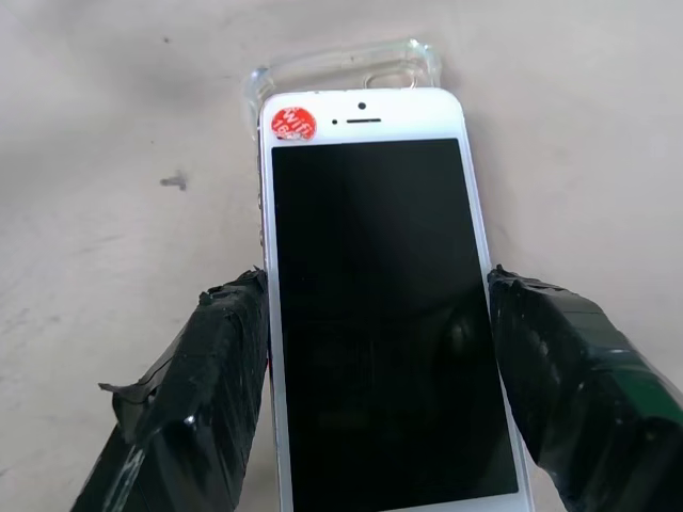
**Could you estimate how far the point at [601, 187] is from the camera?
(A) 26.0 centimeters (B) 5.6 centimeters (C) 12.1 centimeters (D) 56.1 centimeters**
(C)

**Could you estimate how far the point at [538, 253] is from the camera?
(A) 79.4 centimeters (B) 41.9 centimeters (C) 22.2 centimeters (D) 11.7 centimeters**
(D)

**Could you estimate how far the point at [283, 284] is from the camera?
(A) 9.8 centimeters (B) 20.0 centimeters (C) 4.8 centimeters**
(A)

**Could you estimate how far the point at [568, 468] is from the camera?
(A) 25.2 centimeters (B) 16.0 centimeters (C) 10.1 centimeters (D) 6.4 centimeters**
(D)

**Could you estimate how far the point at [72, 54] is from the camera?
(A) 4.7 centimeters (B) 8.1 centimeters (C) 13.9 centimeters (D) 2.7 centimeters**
(C)

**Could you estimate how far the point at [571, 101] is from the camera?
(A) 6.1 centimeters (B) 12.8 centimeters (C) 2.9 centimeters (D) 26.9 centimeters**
(B)

